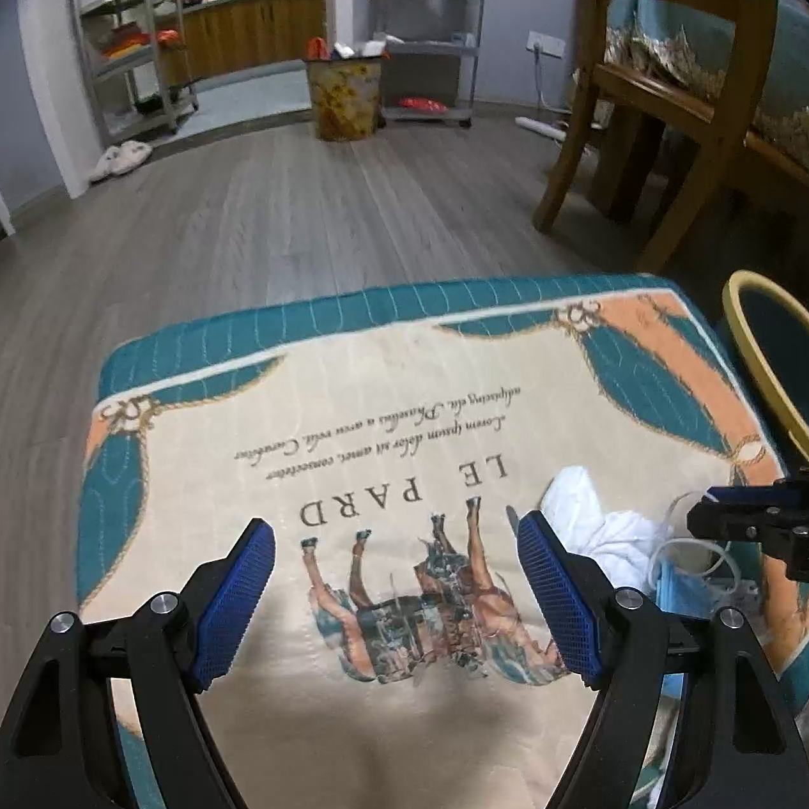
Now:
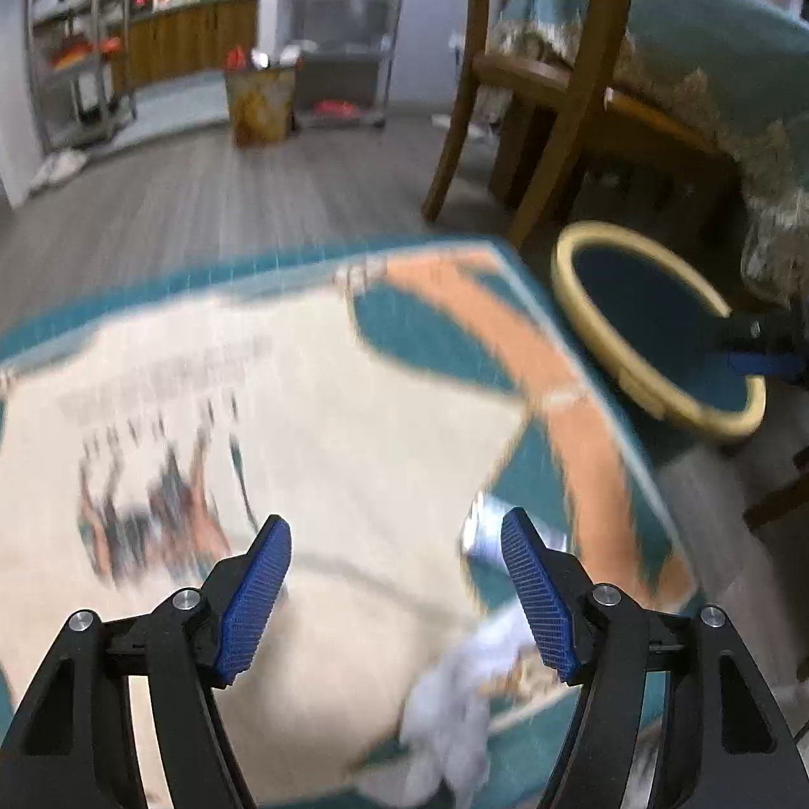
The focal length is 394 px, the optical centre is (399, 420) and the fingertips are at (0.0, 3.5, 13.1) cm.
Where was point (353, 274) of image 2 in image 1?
[572, 310]
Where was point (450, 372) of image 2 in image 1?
[674, 421]
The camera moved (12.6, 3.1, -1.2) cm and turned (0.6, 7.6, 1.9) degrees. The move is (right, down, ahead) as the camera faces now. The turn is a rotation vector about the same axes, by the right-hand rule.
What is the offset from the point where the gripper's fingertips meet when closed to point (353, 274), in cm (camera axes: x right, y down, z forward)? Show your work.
Match in image 1: (572, 310)
Lens distortion: too large to triangulate
Depth ≈ 29.5 cm
Right of the camera ≈ -3.6 cm
Down from the camera ≈ -11.6 cm
Offset = (right, down, depth) - fingertips = (-3.6, -11.6, 29.5) - (0.0, 3.5, 13.1) = (-3.6, -15.1, 16.4) cm
Between the fingers? no
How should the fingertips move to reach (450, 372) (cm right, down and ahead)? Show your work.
Match in image 1: (674, 421)
Lens distortion: too large to triangulate
Depth ≈ 25.5 cm
Right of the camera = (x - centre x) * depth / focal length = (450 - 399) * 25.5 / 394 = 3.3 cm
Down from the camera = (y - centre y) * depth / focal length = (372 - 420) * 25.5 / 394 = -3.1 cm
Offset = (right, down, depth) - fingertips = (3.3, -3.1, 25.5) - (0.0, 3.5, 13.1) = (3.3, -6.6, 12.4) cm
Between the fingers? no
